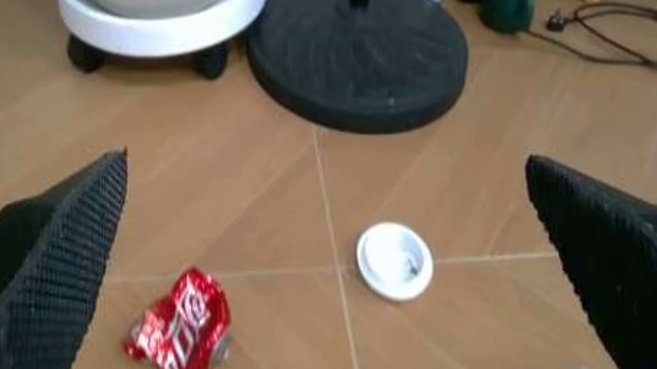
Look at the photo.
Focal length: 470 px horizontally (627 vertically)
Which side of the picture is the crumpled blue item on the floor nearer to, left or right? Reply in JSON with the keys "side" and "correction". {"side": "left", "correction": "The crumpled item is red, not blue."}
Looking at the picture, what's the actual width of the white disc located at [397, 258]? [cm] Approx. 9.4 cm
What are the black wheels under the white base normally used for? They let the thing standing on them be rolled across the floor.
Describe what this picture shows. A gripper's two dark ridged fingers frame a tan tiled floor with a crumpled red item and a small round white object on it, while a round black base, a white wheeled base and a dark cable sit further back.
What's the camera depth reading for the red wrapper located at [180, 339]? [cm] Approx. 49.0 cm
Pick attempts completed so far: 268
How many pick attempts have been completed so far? So far, 268 pick attempts have been completed.
